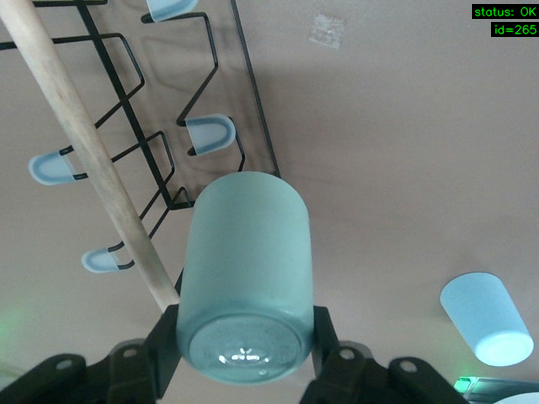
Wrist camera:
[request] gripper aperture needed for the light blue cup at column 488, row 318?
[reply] Something like 6.8 cm.
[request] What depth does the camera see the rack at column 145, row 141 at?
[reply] About 32.8 cm from the camera.
